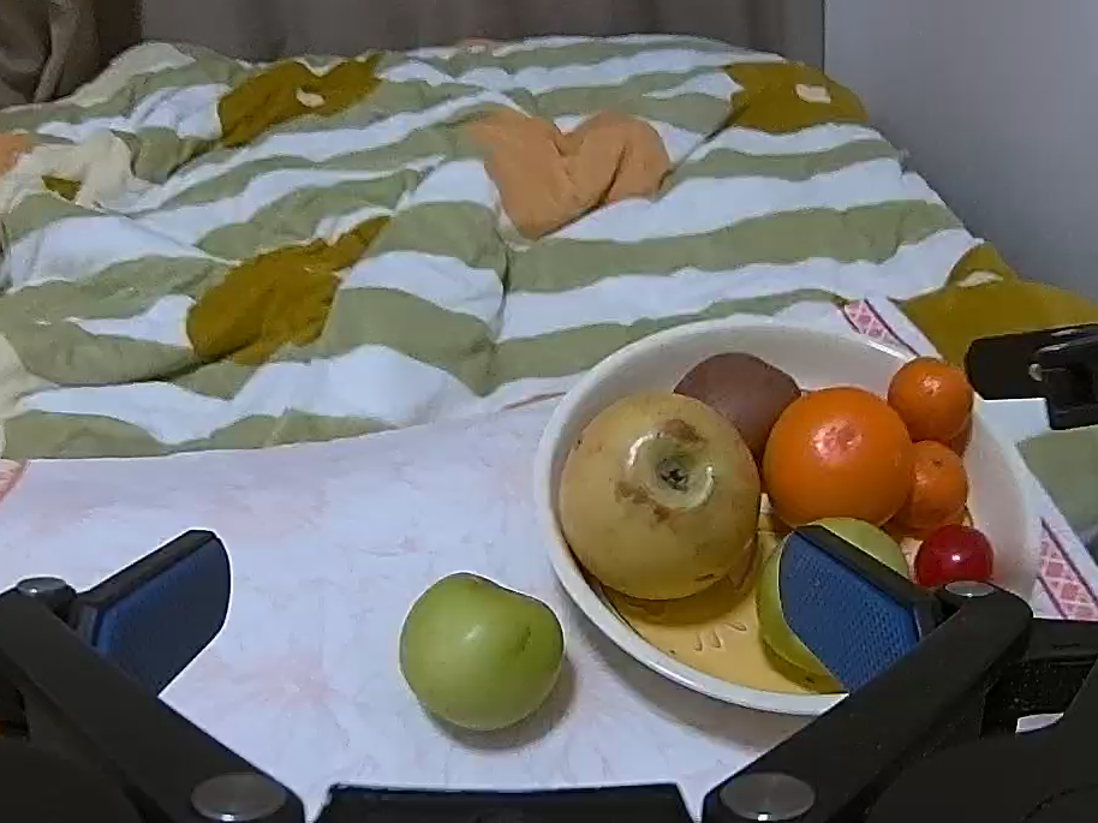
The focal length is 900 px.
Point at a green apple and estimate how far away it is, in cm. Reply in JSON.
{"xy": [479, 649], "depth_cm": 26.8}
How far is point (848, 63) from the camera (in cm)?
129.5
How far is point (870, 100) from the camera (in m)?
1.256
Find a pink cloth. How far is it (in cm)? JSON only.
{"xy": [287, 532], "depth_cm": 36.1}
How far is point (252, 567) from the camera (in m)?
0.347
